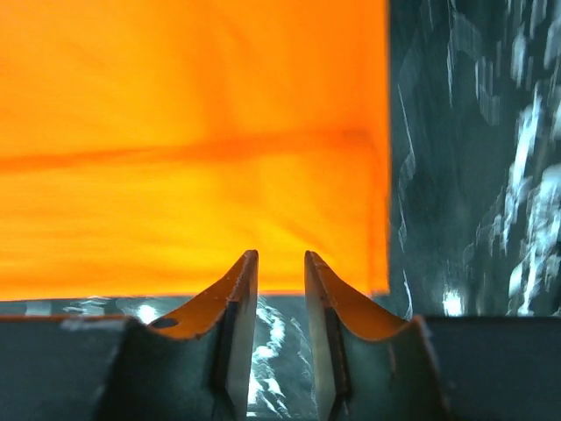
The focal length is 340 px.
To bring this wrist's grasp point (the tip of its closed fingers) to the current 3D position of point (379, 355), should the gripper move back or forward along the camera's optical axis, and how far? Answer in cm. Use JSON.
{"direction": "back", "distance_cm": 10.5}

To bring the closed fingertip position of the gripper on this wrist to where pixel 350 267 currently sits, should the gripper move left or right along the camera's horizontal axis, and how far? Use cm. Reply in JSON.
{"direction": "right", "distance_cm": 4.6}

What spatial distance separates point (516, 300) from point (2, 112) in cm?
34.8

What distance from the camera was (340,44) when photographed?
6.89 inches

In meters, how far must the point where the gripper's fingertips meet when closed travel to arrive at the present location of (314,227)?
0.075

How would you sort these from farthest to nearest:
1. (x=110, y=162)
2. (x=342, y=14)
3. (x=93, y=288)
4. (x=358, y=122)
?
1. (x=93, y=288)
2. (x=110, y=162)
3. (x=358, y=122)
4. (x=342, y=14)

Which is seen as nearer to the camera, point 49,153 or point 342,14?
point 342,14

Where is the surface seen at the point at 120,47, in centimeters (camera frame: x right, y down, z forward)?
(-8.8, -8.9, 18.3)

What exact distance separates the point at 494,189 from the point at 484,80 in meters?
0.064

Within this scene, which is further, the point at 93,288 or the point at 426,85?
the point at 93,288

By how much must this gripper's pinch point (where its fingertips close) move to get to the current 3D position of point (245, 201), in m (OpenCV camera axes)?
(-0.022, -0.028, 0.067)

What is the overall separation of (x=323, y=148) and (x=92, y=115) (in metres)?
0.136

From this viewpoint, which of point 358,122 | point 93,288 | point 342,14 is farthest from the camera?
point 93,288

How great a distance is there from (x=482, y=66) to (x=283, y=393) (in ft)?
0.910

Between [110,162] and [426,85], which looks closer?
[426,85]

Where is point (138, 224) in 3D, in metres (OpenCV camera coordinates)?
(-0.098, 0.007, 0.229)

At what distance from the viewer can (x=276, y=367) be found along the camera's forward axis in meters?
0.280

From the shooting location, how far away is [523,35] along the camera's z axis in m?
0.166

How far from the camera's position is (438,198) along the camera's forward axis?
0.206 metres

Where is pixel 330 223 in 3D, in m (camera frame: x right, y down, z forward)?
(0.029, 0.006, 0.218)

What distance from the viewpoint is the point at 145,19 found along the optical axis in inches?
6.94

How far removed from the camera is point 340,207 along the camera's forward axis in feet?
0.699

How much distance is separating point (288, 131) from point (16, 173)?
0.591ft

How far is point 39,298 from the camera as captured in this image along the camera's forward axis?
0.270 m

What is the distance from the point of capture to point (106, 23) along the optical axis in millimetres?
178

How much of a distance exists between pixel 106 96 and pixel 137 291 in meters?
0.141

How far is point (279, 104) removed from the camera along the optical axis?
190mm
